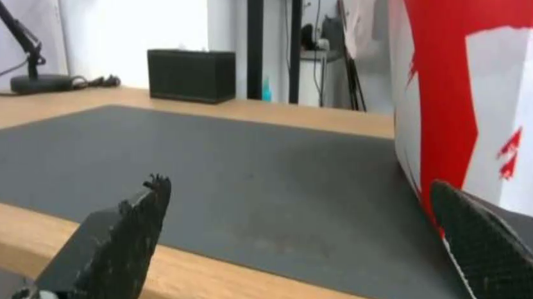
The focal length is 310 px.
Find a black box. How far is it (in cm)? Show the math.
Pixel: (182, 74)
Edges: (149, 74), (235, 78)
Size in pixels = √((235 − 149)² + (78 − 74)²) = 86 px
Physical size ≈ 22.8 cm
Distance from the camera = focal length × physical size ÷ size in pixels = 310 × 22.8 ÷ 86 = 82.2 cm
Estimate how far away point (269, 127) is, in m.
0.61
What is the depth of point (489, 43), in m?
0.19
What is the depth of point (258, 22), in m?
0.97
